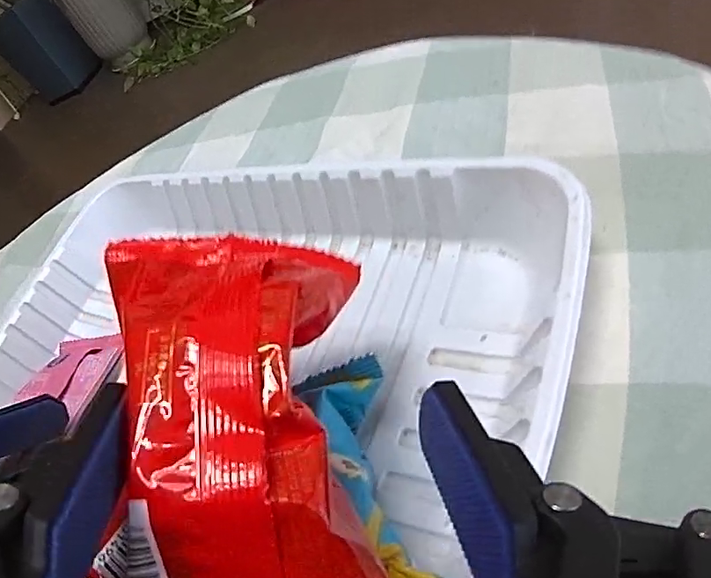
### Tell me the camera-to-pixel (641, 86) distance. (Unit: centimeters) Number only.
22.7

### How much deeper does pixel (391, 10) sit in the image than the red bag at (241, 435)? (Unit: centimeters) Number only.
132.7

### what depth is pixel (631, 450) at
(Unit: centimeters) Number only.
14.3

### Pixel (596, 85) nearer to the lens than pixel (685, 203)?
No.

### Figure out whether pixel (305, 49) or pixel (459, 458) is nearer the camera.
pixel (459, 458)

